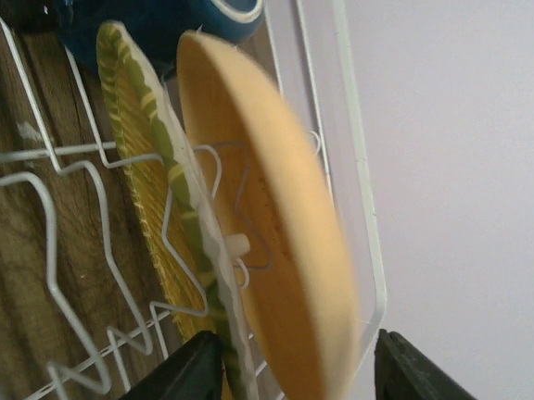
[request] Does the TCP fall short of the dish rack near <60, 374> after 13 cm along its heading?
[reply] Nope
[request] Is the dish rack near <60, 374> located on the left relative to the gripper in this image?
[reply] Yep
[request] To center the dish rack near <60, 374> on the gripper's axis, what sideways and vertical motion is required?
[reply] Left 12.8 cm, down 8.6 cm
